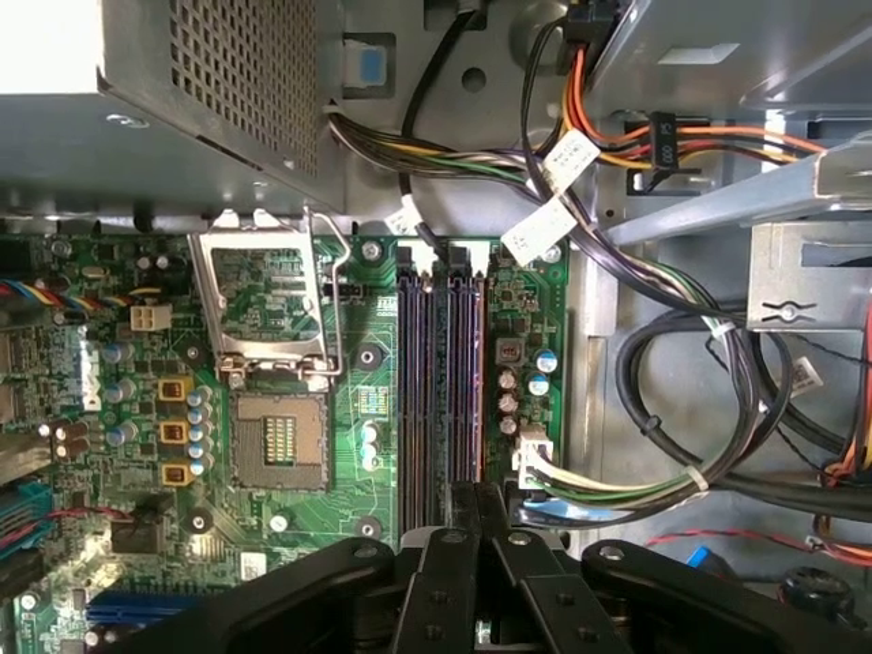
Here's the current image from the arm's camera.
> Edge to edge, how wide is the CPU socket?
About 1.6 inches
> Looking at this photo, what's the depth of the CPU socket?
About 9.0 inches
